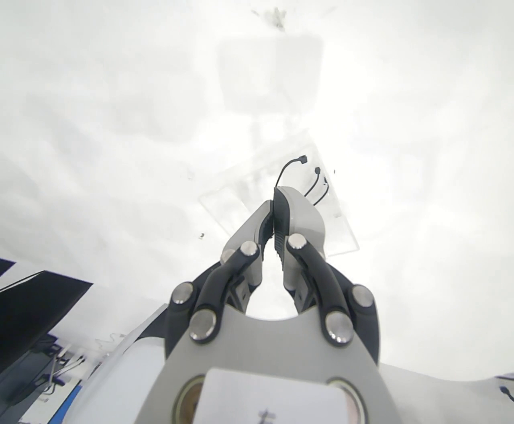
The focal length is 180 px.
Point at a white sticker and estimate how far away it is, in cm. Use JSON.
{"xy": [233, 396], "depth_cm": 4.5}
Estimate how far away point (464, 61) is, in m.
0.10
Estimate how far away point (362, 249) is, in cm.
19.0
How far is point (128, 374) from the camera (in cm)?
30.6
